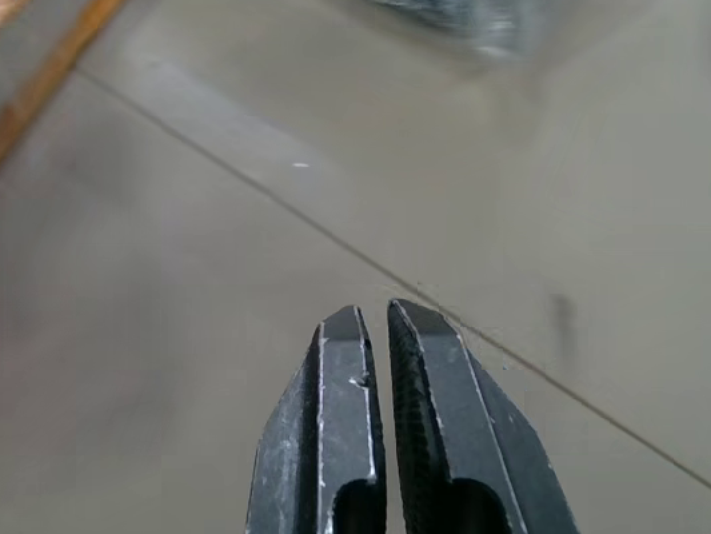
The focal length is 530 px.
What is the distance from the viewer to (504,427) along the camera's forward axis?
67 mm

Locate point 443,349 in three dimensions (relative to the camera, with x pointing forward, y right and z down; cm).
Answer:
(7.7, 1.3, 1.2)

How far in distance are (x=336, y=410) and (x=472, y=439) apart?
0.017 m

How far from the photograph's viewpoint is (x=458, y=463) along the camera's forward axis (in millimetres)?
62

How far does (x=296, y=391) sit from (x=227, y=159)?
12.0cm

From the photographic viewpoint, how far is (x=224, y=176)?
6.73 inches

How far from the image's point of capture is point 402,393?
80mm

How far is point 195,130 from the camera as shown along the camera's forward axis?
175mm

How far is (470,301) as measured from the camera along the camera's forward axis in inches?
6.47

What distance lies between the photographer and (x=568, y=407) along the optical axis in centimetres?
15.6

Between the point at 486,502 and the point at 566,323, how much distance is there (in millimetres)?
117

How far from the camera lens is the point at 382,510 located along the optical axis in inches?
2.49

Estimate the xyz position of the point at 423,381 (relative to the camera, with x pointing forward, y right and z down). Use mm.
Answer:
(73, 9, 16)

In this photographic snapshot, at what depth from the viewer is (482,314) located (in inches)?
6.44

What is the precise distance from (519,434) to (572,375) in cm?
10.4

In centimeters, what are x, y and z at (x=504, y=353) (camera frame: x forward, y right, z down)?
(16.0, 4.4, 2.6)

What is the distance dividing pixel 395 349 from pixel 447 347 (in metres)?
0.013
